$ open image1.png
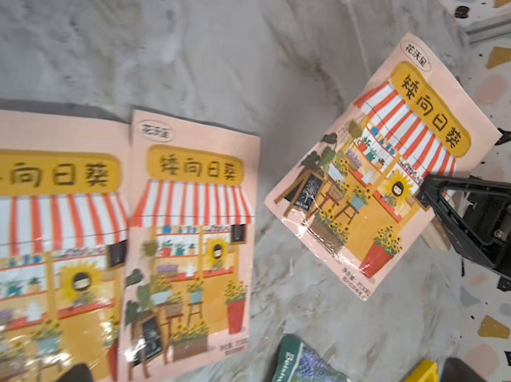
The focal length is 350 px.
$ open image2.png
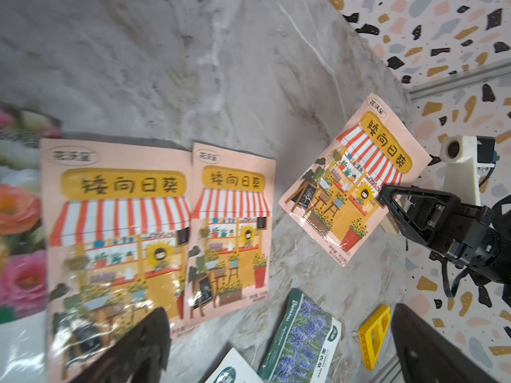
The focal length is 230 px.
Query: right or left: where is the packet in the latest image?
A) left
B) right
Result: B
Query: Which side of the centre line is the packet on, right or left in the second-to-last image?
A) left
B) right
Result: B
